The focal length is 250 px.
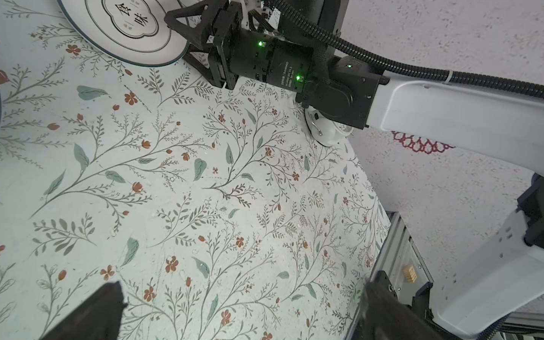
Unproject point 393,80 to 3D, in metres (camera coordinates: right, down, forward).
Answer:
(0.127, -0.090, 0.282)

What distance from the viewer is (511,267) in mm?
329

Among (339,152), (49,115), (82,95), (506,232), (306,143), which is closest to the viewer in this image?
(49,115)

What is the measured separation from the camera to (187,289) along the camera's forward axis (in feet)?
0.99

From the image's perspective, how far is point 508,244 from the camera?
0.33 m

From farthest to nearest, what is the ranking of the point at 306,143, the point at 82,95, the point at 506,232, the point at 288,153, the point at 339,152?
the point at 339,152 > the point at 306,143 > the point at 288,153 > the point at 506,232 > the point at 82,95

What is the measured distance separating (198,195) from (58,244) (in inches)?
6.30

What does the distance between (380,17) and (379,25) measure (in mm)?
15

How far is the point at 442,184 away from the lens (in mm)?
691

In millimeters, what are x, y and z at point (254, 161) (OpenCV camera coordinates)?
(-34, -14, 433)

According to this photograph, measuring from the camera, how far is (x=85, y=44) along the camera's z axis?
28.2 centimetres

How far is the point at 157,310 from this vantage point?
27.3 cm

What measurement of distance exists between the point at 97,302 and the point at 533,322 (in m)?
0.94

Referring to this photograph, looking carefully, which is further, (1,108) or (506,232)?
(506,232)

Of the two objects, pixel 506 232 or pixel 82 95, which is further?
pixel 506 232

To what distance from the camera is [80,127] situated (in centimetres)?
25.8

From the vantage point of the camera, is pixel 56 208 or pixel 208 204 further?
pixel 208 204

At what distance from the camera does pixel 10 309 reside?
0.19 metres

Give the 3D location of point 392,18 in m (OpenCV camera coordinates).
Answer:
(0.273, -0.330, 0.604)

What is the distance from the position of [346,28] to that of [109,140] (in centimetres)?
62.1

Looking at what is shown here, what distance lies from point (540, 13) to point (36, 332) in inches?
32.71

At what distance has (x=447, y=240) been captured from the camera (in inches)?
29.21

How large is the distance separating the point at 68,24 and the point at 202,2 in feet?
0.55
